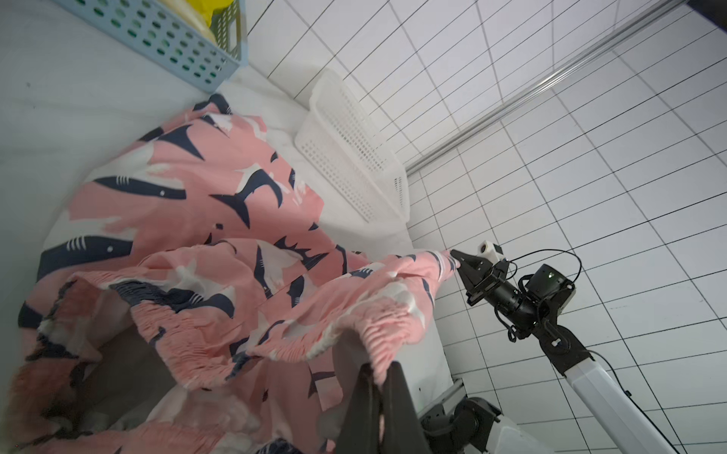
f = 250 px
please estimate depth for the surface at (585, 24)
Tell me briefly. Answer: 699 millimeters or so.
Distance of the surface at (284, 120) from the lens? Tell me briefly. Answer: 575 millimeters, roughly.
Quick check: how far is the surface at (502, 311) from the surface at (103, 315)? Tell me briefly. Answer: I'd say 545 millimeters.
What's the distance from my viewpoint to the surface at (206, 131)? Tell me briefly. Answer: That's 313 millimeters.
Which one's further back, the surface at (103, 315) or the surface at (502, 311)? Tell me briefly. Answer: The surface at (502, 311) is the farther one.
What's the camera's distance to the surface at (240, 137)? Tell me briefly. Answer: 353 millimeters, roughly.
